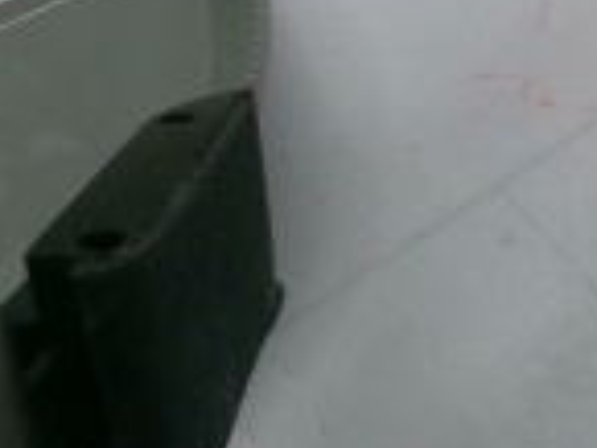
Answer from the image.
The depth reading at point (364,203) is 18.2 cm.
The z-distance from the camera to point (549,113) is 18.4 cm.
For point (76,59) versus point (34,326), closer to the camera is point (34,326).
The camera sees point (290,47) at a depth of 20.8 cm.
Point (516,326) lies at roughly 16.1 cm from the camera.
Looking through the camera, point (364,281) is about 17.3 cm away.
